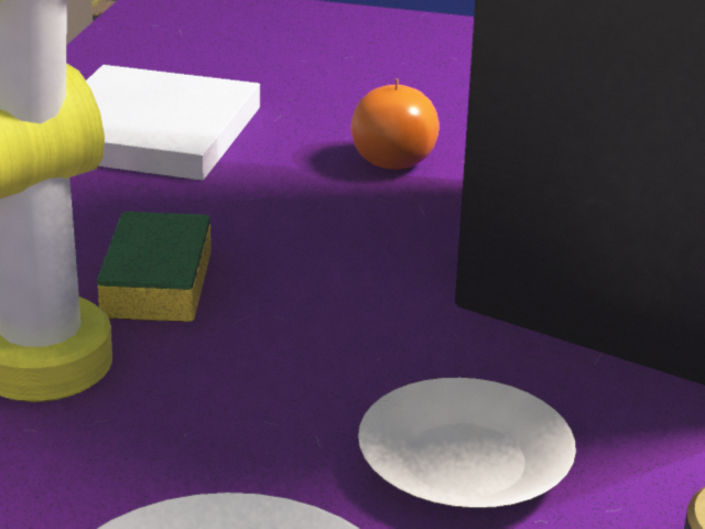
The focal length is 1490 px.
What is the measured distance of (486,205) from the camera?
43.73 inches

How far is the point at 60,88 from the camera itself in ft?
3.133

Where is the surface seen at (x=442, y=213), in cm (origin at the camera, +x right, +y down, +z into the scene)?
(7.8, -4.5, 130.0)

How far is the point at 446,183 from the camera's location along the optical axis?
1351 millimetres

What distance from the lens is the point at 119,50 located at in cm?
161.5

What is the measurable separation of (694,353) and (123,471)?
16.21 inches

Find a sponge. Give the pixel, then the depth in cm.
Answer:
(155, 267), 113.6 cm

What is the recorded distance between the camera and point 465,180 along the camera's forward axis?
1.114 meters

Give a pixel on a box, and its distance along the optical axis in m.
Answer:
[170, 119], 1.396 m

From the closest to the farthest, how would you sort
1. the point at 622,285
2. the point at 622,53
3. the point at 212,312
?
1. the point at 622,53
2. the point at 622,285
3. the point at 212,312

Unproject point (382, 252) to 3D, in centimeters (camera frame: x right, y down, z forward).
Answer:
(2.5, -1.0, 123.7)

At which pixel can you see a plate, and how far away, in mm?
[466, 442], 1005 mm

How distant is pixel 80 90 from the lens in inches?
38.39

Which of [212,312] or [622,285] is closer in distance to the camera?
[622,285]

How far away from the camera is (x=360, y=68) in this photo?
5.192ft

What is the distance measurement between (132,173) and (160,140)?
0.039 meters

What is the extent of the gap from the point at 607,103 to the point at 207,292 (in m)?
0.351

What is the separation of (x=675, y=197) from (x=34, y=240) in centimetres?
43.6

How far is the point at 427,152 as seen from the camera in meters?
1.354
